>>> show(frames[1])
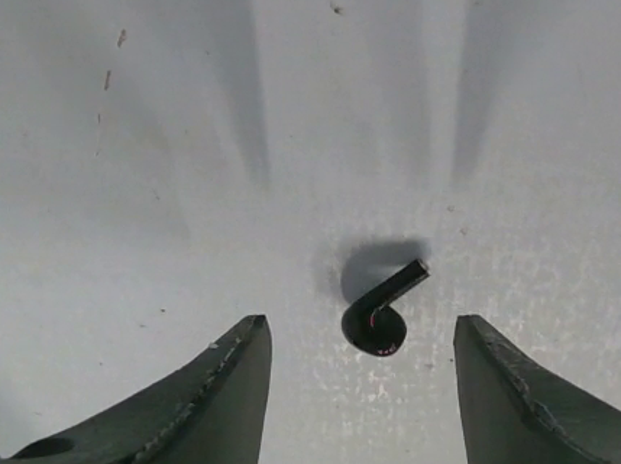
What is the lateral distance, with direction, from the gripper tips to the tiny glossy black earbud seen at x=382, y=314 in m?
0.006 to the right
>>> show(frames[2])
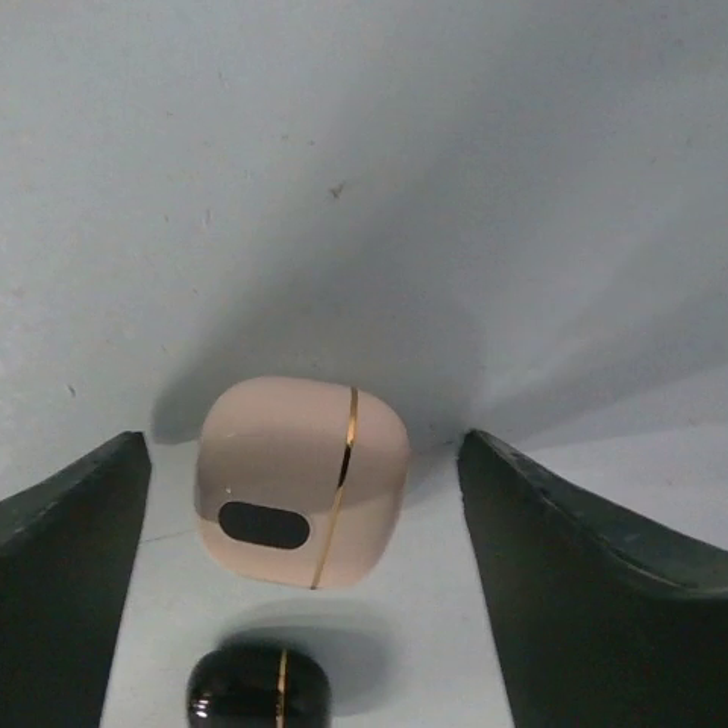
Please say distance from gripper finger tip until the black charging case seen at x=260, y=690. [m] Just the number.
0.087
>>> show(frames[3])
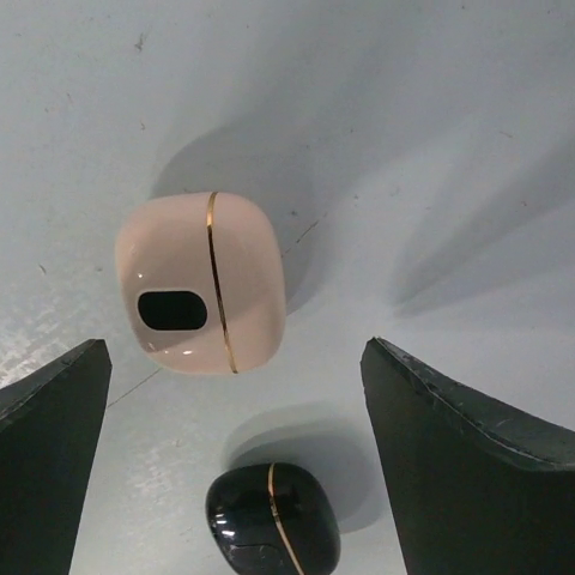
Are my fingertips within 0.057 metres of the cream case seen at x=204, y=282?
Yes.
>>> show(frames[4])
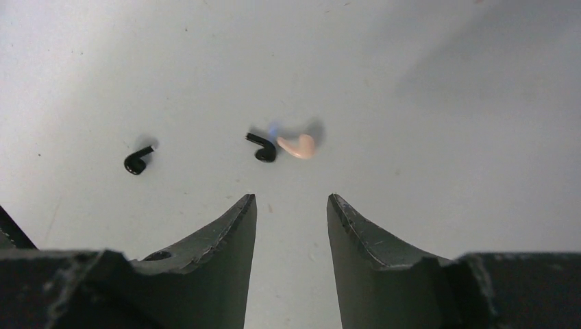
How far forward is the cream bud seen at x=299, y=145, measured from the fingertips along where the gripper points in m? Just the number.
0.077
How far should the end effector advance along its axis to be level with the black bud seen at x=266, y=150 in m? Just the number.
0.076
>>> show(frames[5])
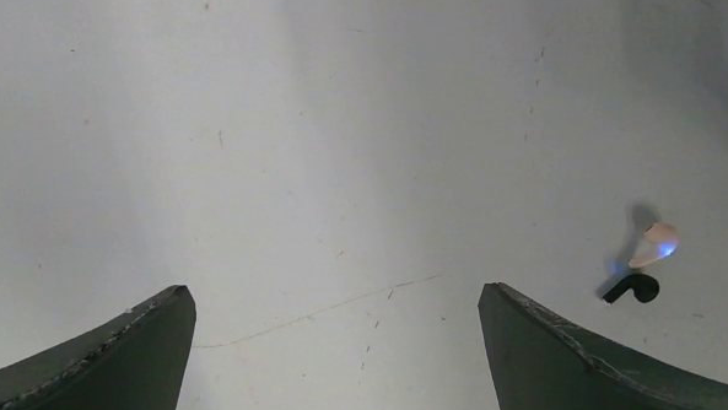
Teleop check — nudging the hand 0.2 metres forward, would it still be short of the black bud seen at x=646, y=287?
No.
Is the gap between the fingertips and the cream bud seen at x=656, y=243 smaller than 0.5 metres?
Yes.
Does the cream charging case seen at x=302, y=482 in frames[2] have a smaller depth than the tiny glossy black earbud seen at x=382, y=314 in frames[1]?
Yes.
